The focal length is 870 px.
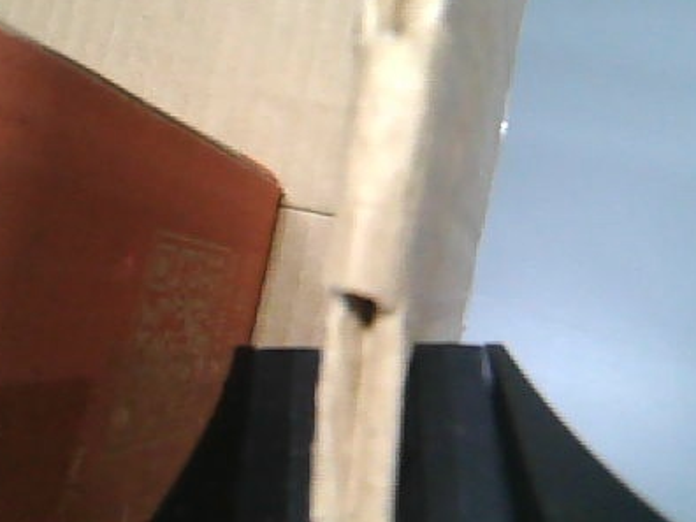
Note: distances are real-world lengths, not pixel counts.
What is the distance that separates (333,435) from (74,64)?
11.1 cm

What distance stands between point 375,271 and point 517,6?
0.134 m

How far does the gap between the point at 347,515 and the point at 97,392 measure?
0.137 metres

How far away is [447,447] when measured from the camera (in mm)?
91

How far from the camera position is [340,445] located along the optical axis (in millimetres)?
90

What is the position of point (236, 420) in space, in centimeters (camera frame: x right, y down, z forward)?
(-1.2, 1.8, 9.9)

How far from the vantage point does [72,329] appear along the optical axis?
0.191 metres

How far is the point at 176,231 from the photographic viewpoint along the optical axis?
0.230 meters

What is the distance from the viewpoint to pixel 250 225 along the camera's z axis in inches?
10.44

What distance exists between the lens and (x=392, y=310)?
3.83 inches

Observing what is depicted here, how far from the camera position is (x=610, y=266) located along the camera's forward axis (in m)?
1.109

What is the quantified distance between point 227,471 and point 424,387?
2.3 centimetres

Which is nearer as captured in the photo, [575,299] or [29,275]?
[29,275]

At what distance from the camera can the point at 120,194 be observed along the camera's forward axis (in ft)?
0.646

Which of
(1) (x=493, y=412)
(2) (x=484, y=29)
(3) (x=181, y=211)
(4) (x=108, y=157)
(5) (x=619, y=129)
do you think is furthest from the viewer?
(5) (x=619, y=129)

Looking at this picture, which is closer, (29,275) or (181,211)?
(29,275)

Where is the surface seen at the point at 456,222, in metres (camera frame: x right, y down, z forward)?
(0.019, -0.007, 0.156)

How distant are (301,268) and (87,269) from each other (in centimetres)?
10.3

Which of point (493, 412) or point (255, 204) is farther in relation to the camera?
point (255, 204)

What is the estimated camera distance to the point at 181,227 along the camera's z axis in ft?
0.761

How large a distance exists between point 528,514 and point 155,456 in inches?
7.23

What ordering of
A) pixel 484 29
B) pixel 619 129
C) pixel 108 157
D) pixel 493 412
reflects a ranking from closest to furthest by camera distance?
pixel 493 412 → pixel 484 29 → pixel 108 157 → pixel 619 129

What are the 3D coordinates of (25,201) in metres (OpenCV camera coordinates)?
(-0.061, -0.011, 0.166)
